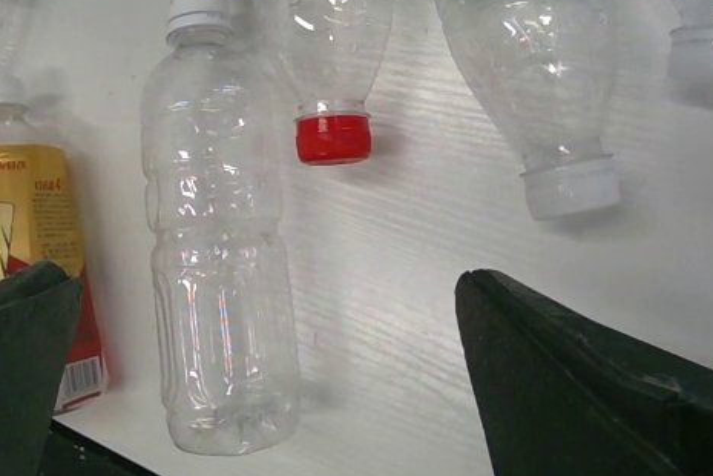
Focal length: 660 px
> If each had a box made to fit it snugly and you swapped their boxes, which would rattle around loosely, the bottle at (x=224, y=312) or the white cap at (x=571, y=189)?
the white cap
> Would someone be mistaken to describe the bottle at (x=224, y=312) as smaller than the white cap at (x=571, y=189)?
yes
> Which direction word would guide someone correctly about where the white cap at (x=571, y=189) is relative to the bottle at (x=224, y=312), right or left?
right
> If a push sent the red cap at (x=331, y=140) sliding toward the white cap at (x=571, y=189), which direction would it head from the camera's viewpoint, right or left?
right
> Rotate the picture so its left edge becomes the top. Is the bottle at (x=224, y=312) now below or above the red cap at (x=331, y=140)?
above
